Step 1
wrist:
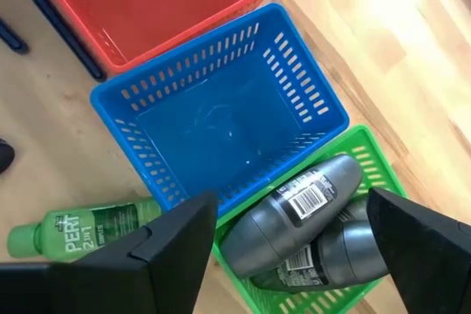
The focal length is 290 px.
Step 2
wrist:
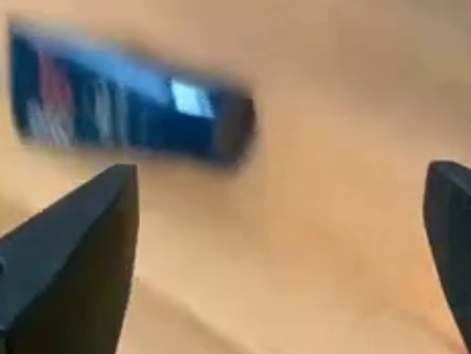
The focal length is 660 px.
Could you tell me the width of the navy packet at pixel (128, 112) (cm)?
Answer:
around 3.5 cm
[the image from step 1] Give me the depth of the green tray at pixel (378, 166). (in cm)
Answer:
around 23.9 cm
